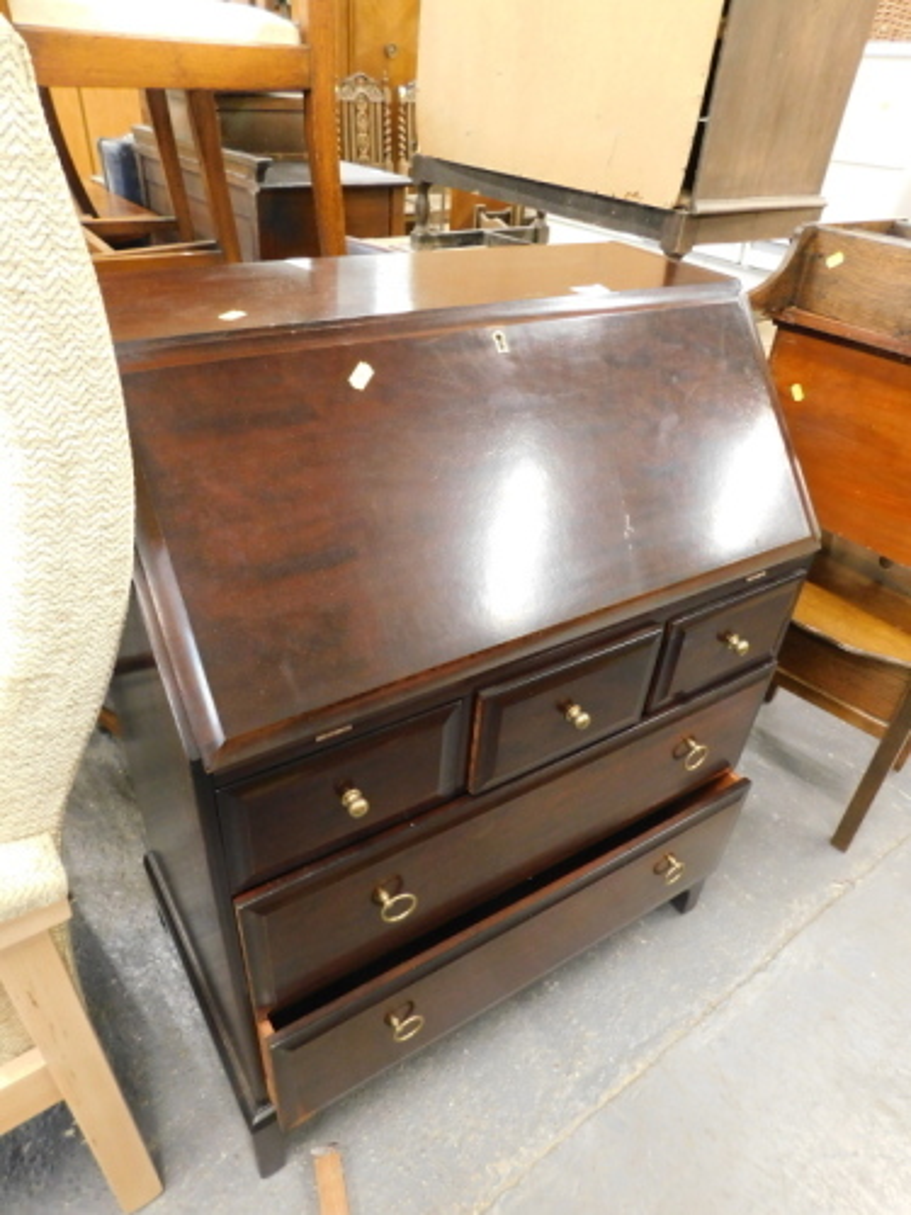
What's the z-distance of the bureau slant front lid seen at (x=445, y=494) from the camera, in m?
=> Looks like 1.084 metres.
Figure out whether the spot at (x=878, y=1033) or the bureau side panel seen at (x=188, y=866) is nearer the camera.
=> Should be the bureau side panel seen at (x=188, y=866).
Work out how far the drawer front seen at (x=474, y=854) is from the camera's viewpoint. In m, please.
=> Somewhere near 1.253 metres.
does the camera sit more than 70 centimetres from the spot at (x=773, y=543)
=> yes
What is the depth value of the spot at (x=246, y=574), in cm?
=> About 96.3 centimetres.
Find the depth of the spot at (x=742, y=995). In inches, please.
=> It's roughly 65.1 inches from the lens.
